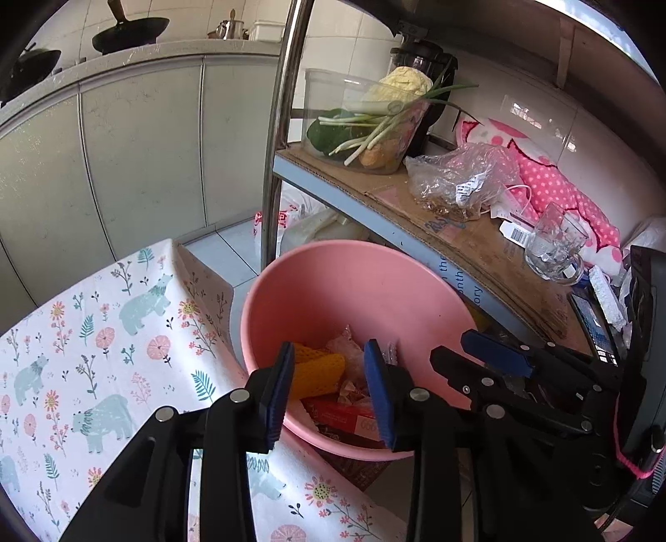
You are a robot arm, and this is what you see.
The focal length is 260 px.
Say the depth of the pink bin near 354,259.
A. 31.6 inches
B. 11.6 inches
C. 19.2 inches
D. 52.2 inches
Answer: B.
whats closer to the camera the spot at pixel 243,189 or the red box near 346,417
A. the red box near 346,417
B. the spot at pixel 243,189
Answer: A.
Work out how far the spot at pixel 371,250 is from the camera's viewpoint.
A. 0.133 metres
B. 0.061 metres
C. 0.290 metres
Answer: C.
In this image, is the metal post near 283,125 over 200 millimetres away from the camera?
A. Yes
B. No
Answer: A.
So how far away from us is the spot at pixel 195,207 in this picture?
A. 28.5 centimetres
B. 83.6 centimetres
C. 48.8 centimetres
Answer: B.
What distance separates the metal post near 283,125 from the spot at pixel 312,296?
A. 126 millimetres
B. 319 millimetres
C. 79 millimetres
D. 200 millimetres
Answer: B.
